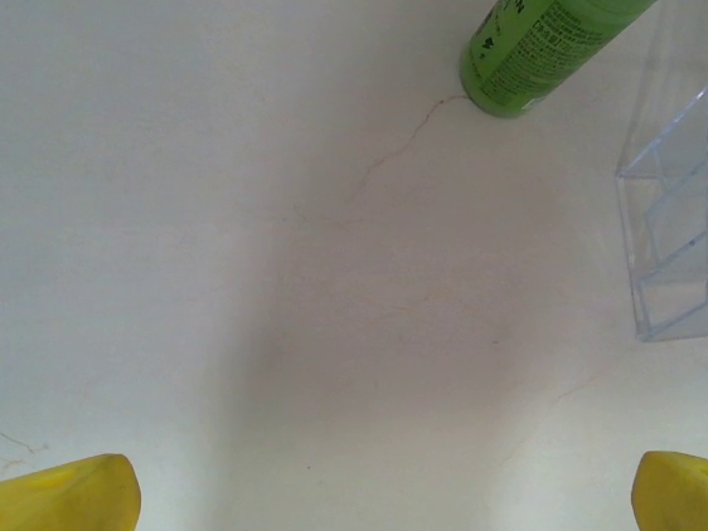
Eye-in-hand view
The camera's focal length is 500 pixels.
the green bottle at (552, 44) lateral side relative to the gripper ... right
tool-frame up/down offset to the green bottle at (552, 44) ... up 0.077 metres
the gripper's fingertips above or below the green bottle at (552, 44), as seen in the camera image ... below
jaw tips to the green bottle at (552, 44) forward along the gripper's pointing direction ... 0.161 metres
